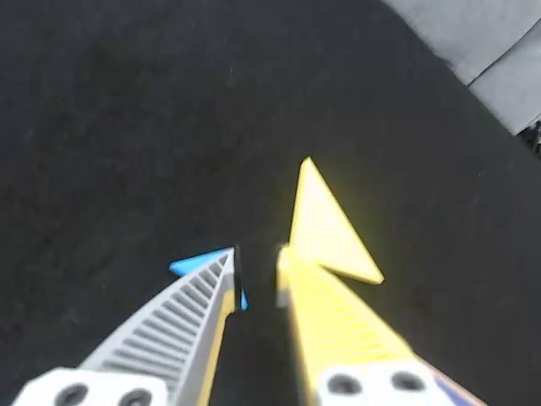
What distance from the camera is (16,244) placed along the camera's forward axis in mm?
188

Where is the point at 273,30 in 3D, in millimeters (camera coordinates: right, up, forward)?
(9, 132, 302)

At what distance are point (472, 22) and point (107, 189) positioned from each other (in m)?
0.44

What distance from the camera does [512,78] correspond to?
18.08 inches

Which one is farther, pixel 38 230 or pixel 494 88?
pixel 494 88

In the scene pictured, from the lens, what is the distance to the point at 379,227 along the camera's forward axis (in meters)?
0.28

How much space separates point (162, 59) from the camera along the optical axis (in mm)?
253

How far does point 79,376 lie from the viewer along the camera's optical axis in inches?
2.83

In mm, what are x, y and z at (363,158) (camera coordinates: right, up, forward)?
(79, 31, 297)

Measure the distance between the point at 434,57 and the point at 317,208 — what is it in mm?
229

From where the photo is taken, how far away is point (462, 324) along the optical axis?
28.4 cm

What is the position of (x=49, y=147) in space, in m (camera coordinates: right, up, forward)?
(-0.114, 0.027, 0.208)

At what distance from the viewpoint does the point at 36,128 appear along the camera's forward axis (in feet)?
0.69

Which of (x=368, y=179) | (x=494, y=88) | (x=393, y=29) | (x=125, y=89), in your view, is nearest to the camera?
(x=125, y=89)

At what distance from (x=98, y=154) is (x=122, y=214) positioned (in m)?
0.04

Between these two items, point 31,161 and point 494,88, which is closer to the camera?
point 31,161

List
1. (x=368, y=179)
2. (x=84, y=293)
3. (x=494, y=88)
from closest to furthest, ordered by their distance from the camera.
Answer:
(x=84, y=293) < (x=368, y=179) < (x=494, y=88)

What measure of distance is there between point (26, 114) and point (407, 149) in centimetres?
27.2

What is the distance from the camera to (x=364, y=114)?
0.31 m

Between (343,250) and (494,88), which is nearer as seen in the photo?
(343,250)

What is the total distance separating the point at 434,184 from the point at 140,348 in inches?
11.51

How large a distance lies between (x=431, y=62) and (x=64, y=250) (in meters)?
0.36

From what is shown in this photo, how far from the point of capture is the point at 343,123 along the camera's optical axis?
301 millimetres
